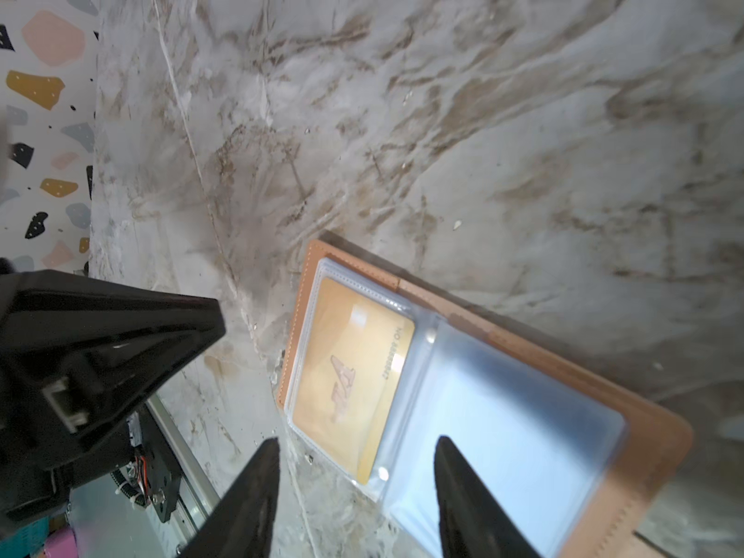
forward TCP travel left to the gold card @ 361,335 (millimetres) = 67
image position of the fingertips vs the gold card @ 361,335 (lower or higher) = lower
